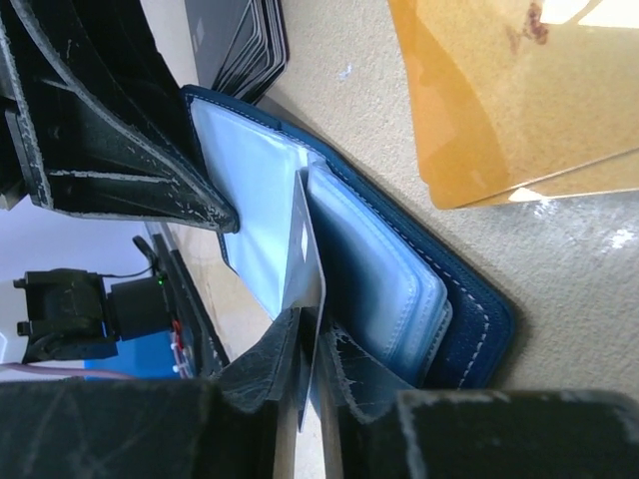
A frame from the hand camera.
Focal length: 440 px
Depth reading at the dark navy-blue folding card holder at (471, 300)? Answer in a sentence.
Its depth is about 0.091 meters.
camera to the surface at (420, 340) distance pls
Answer in a sentence.
It's roughly 0.102 meters from the lens.
Please compute the straight-line distance between the dark navy-blue folding card holder at (471, 300) and the surface at (74, 199). Tell me briefly.
approx 0.177 meters
Which of the two, the surface at (481, 185) or the surface at (494, 411), is further from the camera? Tell me briefly.
The surface at (481, 185), I'd say.
Pick the nearer of the surface at (74, 199) and the surface at (576, 345). Tell me briefly.
Going with the surface at (576, 345).
Under 0.05 meters from the camera, the surface at (586, 315)?
nope
How far is the surface at (420, 340) from the surface at (576, 345)? Answer in a sentence.
They're about 0.034 meters apart.
Looking at this photo, what's the depth of the surface at (92, 82)? Answer in a sentence.
It's 0.154 meters away.
